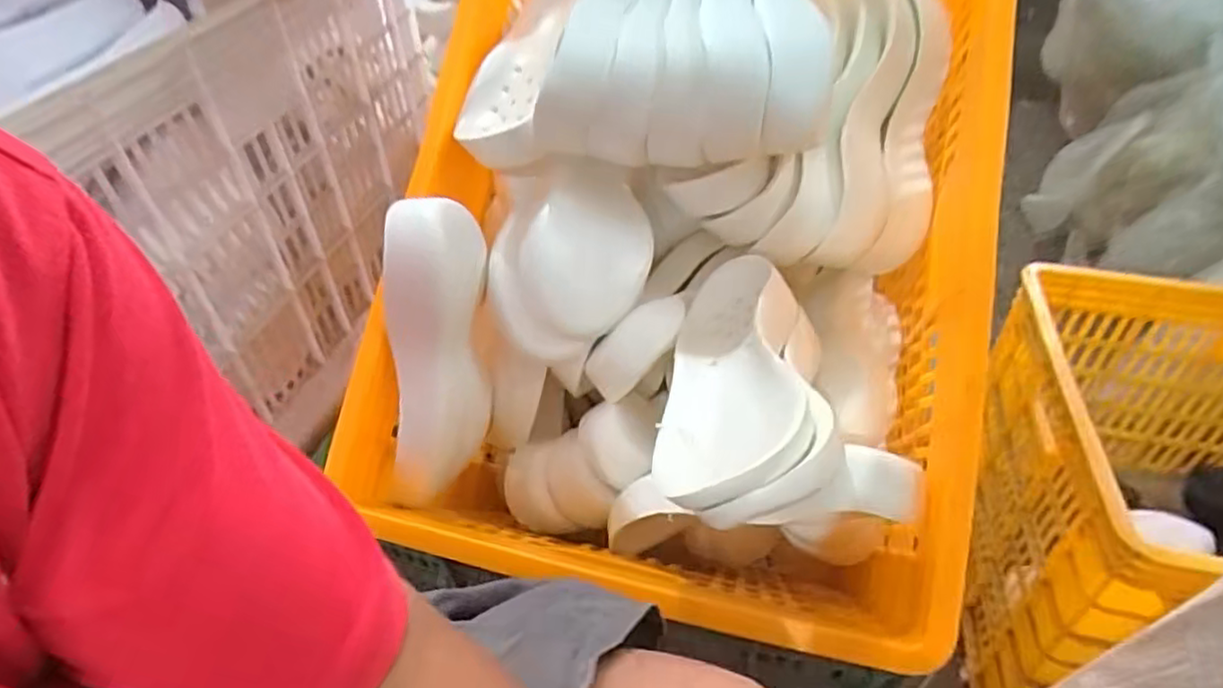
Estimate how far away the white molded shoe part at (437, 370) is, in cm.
59.0
